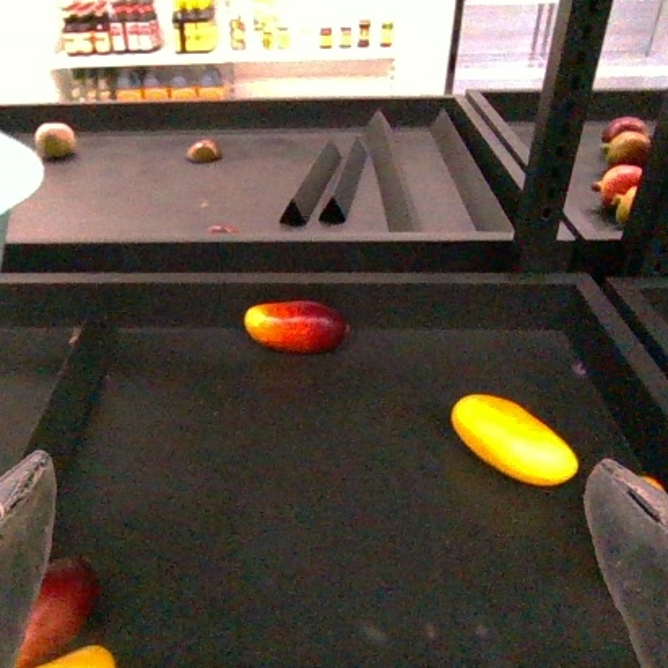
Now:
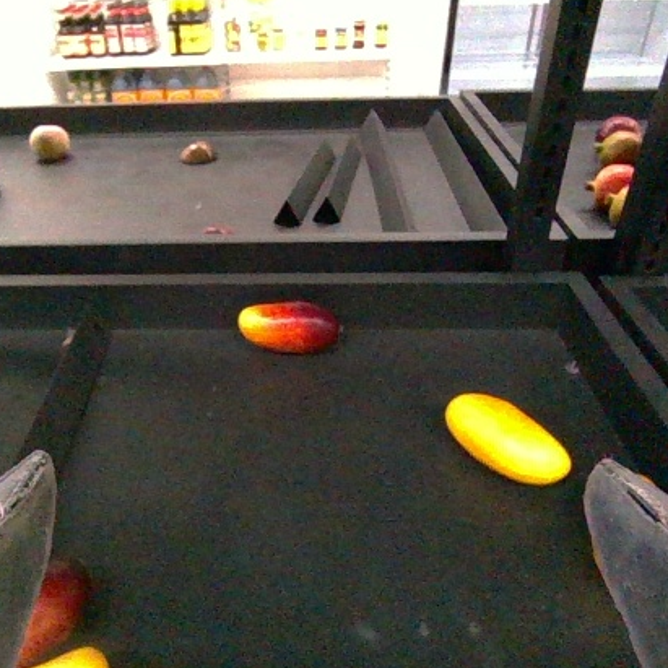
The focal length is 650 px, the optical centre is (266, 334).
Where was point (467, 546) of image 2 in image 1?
[473, 547]
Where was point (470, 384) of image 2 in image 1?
[477, 385]
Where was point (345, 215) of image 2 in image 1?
[350, 214]
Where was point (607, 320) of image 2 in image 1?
[614, 322]
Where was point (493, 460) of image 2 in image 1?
[500, 461]
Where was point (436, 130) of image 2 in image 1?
[442, 130]
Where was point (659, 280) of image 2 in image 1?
[666, 281]
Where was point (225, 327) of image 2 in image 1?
[231, 326]
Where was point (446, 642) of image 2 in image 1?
[452, 643]
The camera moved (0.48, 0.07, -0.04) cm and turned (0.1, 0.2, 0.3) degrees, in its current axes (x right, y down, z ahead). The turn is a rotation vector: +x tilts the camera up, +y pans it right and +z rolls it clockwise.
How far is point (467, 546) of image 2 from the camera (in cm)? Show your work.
In image 1: (473, 547)
Lens distortion: small
Corrected for the turn = (473, 547) rotated by (-0.1, -0.2, -0.3) degrees = (472, 547)
Disparity in x = 472 - 467 = 5 px, too small to triangulate
Estimated depth ≈ 56.5 cm
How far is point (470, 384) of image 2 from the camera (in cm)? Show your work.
In image 1: (477, 385)
Lens distortion: small
Corrected for the turn = (477, 385) rotated by (-0.1, -0.2, -0.3) degrees = (475, 385)
Disparity in x = 475 - 470 = 5 px, too small to triangulate
Estimated depth ≈ 74.9 cm
